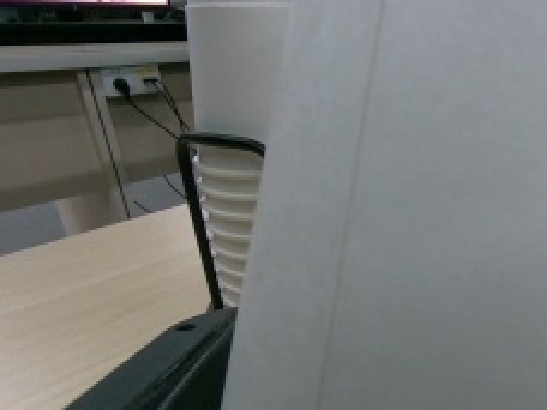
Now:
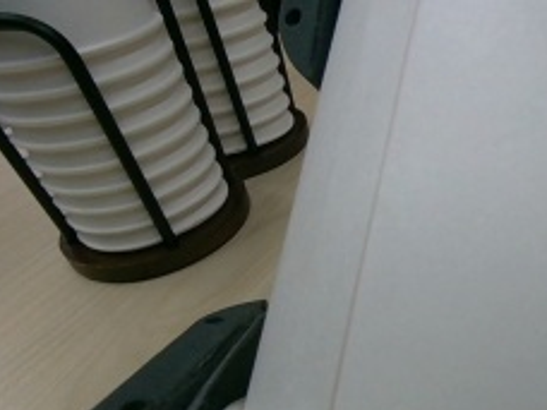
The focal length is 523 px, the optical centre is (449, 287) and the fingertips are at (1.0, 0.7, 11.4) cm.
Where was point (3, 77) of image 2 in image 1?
[221, 180]
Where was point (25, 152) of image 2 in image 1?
[211, 235]
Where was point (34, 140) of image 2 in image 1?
[225, 229]
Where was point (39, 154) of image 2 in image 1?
[222, 239]
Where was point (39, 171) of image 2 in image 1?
[215, 251]
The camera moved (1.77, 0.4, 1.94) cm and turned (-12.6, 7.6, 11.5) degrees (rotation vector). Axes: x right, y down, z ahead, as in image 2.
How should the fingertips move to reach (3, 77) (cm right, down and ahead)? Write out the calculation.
Match in image 1: (221, 180)
Lens distortion: small
With the camera's turn undone = (221, 180) rotated by (12.6, -7.6, -11.5) degrees = (82, 104)
Parallax in x = 82 - 3 = 79 px
Pixels from centre = 82 - 449 = -367 px
Depth = (focal length * move right - pixels from centre * move ahead) / parallax = (523 * 1.77 - (-367) * 1.94) / 79 = (925.71 - (-711.98)) / 79 = 1637.69 / 79 = 20.7 cm
Right of the camera: about -17.8 cm
Down from the camera: about -8.4 cm
Offset = (right, down, depth) - fingertips = (-17.8, -8.4, 20.7) - (1.0, 0.7, 11.4) = (-18.8, -9.1, 9.3) cm
Between the fingers? no
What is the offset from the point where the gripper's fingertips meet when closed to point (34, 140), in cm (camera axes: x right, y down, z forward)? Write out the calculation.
Match in image 1: (225, 229)
Lens distortion: small
With the camera's turn undone = (225, 229) rotated by (12.6, -7.6, -11.5) degrees = (105, 160)
Parallax in x = 105 - 34 = 71 px
Pixels from centre = 105 - 449 = -344 px
Depth = (focal length * move right - pixels from centre * move ahead) / parallax = (523 * 1.77 - (-344) * 1.94) / 71 = (925.71 - (-667.36)) / 71 = 1593.07 / 71 = 22.4 cm
Right of the camera: about -18.0 cm
Down from the camera: about -6.4 cm
Offset = (right, down, depth) - fingertips = (-18.0, -6.4, 22.4) - (1.0, 0.7, 11.4) = (-19.0, -7.1, 11.0) cm
Between the fingers? no
